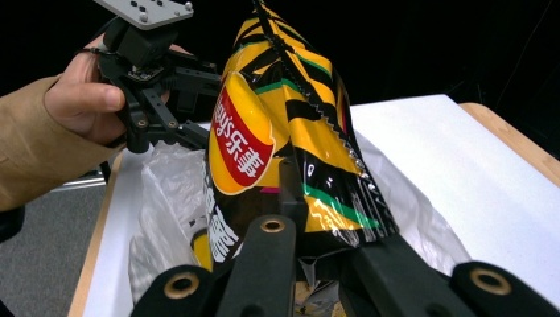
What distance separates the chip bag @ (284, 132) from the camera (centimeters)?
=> 9.1 centimeters
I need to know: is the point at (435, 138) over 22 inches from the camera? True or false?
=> false
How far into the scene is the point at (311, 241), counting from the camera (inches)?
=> 2.9 inches
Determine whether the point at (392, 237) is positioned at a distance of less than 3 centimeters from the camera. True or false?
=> false
